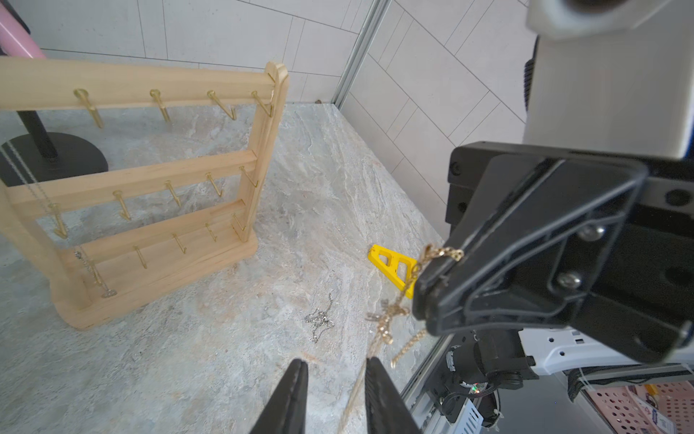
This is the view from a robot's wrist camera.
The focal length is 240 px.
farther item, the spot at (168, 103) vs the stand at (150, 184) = stand at (150, 184)
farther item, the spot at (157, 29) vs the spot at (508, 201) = spot at (157, 29)
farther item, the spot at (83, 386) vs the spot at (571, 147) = spot at (83, 386)
